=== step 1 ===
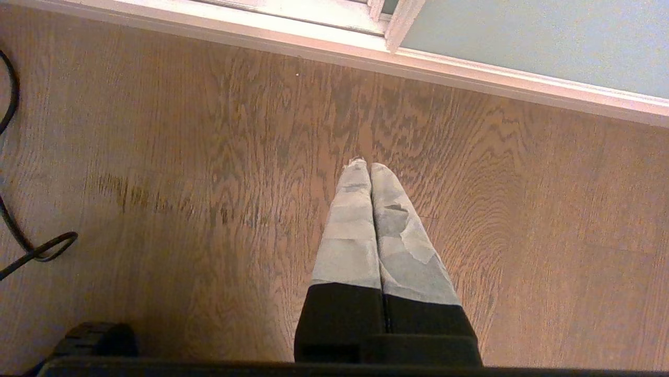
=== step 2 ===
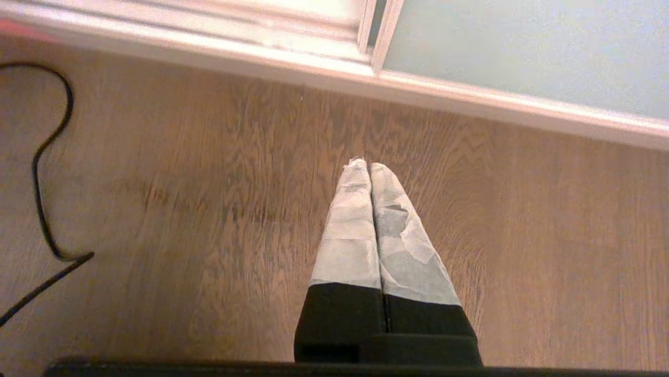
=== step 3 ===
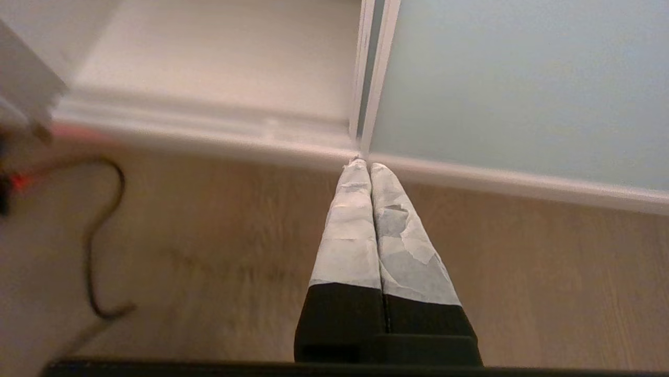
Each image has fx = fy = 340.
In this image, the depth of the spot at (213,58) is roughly 36 in.
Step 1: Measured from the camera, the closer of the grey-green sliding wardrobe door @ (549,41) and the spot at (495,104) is the grey-green sliding wardrobe door @ (549,41).
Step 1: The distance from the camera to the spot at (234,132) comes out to 22 in.
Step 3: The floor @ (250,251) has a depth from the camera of 31 in.
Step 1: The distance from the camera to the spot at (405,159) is 23 in.
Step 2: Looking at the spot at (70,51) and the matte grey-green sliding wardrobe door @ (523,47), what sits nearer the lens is the matte grey-green sliding wardrobe door @ (523,47).
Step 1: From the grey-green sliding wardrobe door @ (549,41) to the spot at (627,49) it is 3 in.
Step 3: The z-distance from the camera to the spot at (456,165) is 32 in.
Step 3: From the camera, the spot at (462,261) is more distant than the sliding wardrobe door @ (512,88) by 9 in.
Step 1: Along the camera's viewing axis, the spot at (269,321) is 23 in out.
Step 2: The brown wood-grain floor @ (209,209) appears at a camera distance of 26 in.
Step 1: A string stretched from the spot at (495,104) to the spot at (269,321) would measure 22 in.
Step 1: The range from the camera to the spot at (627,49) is 15 in.
